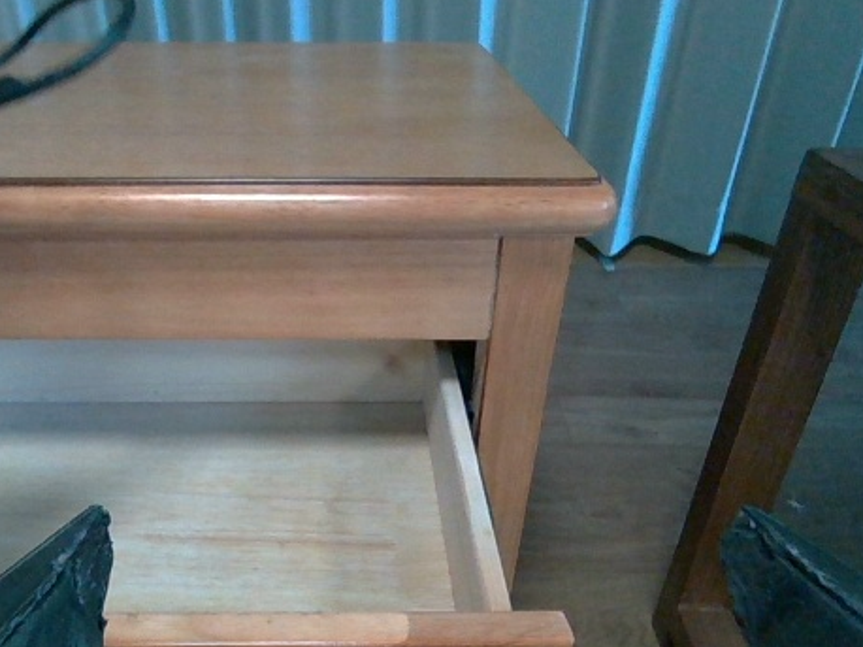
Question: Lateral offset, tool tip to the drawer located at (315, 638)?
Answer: left: 1.8 cm

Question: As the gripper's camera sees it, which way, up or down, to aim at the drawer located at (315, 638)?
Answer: down

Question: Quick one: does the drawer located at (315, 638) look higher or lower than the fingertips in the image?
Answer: lower

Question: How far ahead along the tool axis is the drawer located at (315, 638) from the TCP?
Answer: 9.5 cm

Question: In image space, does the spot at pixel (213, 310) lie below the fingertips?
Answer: no

